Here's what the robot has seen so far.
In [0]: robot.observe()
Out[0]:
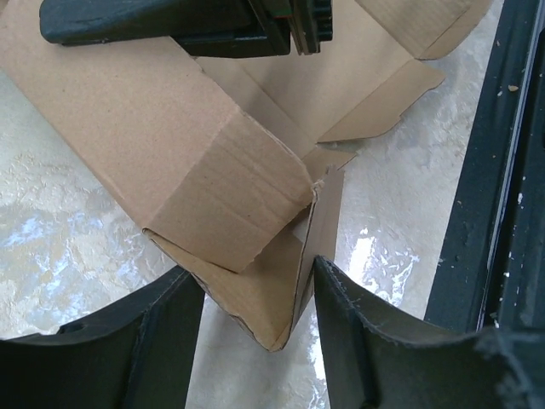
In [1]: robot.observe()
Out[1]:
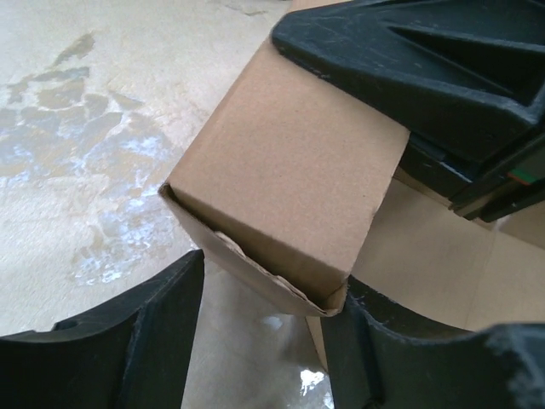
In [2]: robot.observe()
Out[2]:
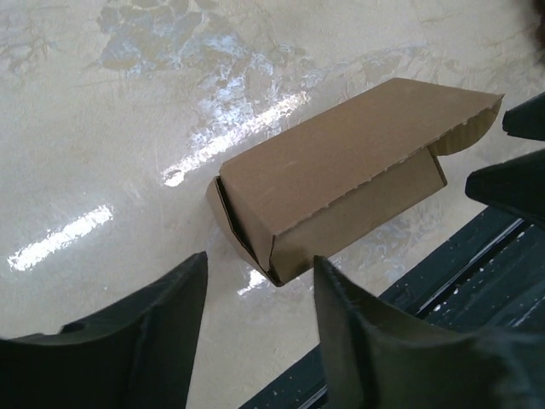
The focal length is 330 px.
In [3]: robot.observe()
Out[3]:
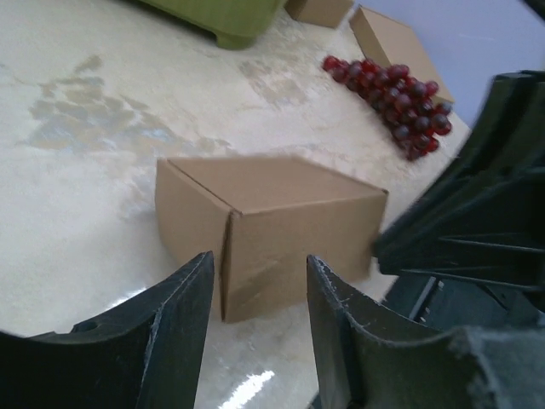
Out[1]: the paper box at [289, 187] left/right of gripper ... right
